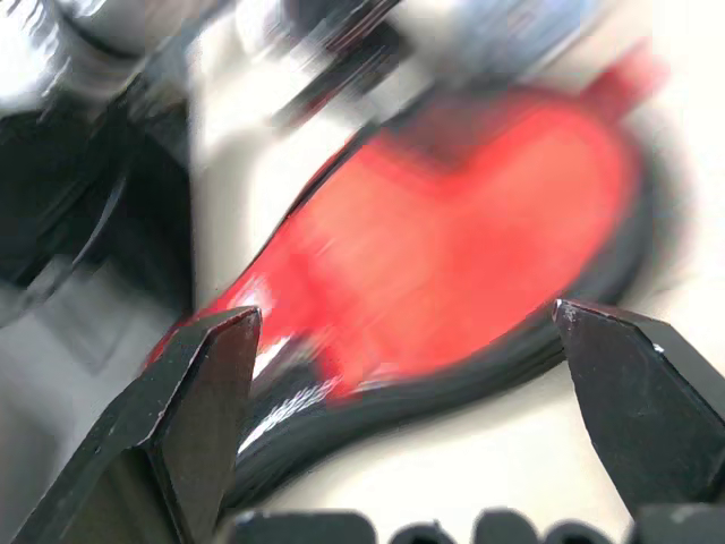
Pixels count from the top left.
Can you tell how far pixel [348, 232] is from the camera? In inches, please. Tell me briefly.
Relative to the camera, pixel [348, 232] sits at a depth of 8.8in.
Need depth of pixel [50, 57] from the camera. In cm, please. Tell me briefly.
The z-distance from the camera to pixel [50, 57] is 28.3cm.
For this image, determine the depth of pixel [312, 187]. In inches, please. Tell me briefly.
The estimated depth of pixel [312, 187] from the camera is 9.9in.
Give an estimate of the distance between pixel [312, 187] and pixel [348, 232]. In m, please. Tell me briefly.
The real-world distance between pixel [312, 187] and pixel [348, 232] is approximately 0.046m.
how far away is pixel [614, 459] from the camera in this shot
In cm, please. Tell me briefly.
Along the camera's viewing axis, pixel [614, 459] is 8.0cm out.
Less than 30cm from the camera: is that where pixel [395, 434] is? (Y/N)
Y.
